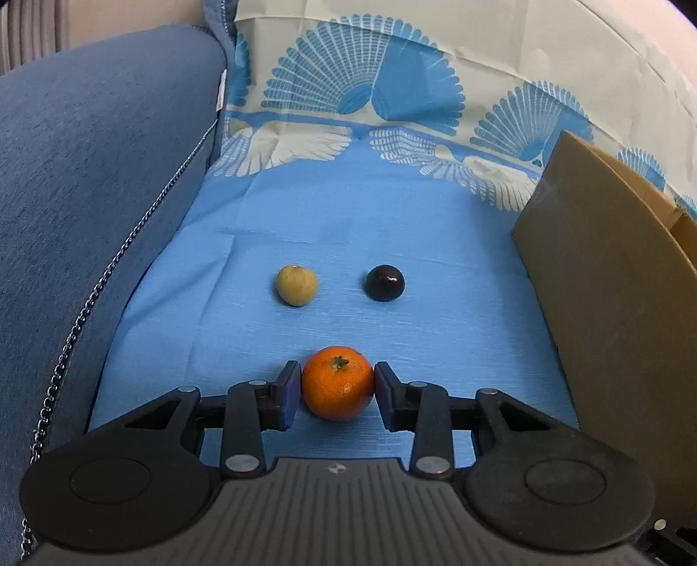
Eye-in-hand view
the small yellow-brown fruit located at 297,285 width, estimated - 2.7 cm
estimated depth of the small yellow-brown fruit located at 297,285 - 20.1 cm
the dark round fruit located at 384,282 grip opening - 2.9 cm
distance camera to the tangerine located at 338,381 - 14.0 cm
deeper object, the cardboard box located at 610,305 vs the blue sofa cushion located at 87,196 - the cardboard box
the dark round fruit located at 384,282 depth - 21.8 cm
